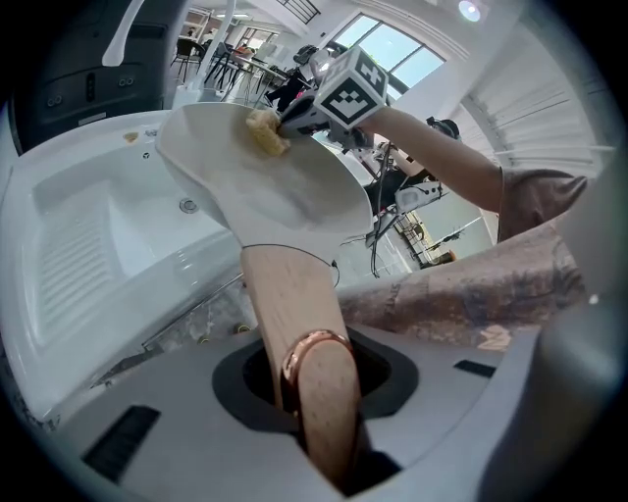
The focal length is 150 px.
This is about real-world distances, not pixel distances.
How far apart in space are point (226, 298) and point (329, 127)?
97.4cm

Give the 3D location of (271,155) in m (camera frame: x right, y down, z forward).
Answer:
(-0.082, -0.185, 0.254)

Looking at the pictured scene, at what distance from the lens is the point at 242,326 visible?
30.15 inches

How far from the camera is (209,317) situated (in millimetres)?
708

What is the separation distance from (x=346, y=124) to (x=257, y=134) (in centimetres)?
16.4

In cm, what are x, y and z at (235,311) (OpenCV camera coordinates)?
(-48.0, 38.2, 82.0)

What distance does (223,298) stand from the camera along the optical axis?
2.639 feet

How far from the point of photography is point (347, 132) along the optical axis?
0.186 m

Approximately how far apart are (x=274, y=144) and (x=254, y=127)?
0.048 m

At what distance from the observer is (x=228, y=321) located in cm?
76.6

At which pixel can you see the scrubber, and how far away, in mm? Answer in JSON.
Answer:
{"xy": [263, 132], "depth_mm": 218}

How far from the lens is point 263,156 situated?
0.803ft

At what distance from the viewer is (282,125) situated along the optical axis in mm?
223

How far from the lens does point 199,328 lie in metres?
0.647
